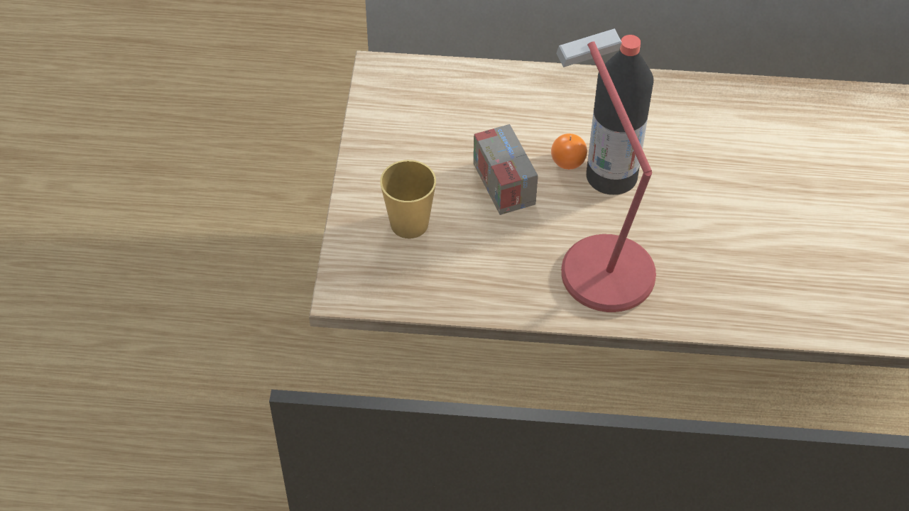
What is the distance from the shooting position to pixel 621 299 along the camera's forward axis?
7.302ft

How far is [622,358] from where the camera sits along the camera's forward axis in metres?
3.151

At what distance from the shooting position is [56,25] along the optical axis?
3.793 metres

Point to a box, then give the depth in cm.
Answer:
[505,169], 231.3 cm

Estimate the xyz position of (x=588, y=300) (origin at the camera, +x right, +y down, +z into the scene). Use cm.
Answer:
(21.0, 7.1, 222.5)

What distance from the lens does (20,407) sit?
120.65 inches

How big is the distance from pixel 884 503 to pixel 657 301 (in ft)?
1.503

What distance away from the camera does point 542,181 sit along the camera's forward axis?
2.398m

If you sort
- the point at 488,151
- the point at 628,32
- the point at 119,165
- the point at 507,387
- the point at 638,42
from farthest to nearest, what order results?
the point at 119,165, the point at 507,387, the point at 628,32, the point at 488,151, the point at 638,42

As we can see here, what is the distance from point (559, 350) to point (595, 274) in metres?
0.926

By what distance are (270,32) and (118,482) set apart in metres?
1.369

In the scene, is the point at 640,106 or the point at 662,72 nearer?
the point at 640,106

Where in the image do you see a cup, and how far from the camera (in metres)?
(408, 188), 2.320 metres

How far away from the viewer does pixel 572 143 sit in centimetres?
237.5

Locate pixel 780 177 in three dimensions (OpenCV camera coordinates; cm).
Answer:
(55.3, -13.2, 240.5)

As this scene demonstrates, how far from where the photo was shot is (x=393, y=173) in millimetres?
2285

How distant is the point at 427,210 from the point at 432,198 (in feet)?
0.076

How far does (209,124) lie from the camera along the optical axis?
3.577 metres

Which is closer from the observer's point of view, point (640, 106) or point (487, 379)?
point (640, 106)
